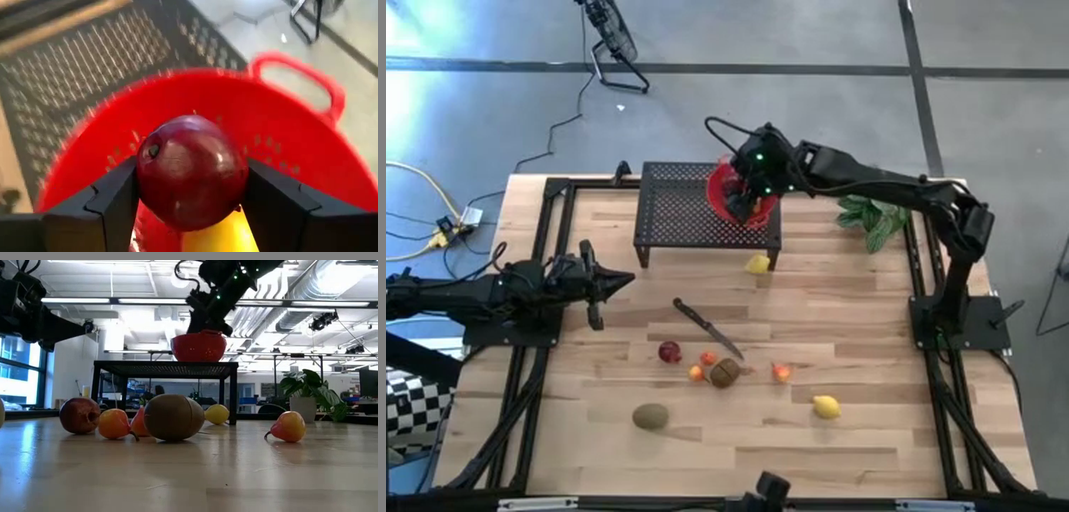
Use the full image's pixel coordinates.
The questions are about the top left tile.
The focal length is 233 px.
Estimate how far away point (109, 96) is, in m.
0.216
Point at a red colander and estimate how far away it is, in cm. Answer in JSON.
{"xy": [294, 149], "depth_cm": 13.4}
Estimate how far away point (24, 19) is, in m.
0.428
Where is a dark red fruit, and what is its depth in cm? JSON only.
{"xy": [191, 172], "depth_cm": 8.4}
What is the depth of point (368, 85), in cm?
135.9
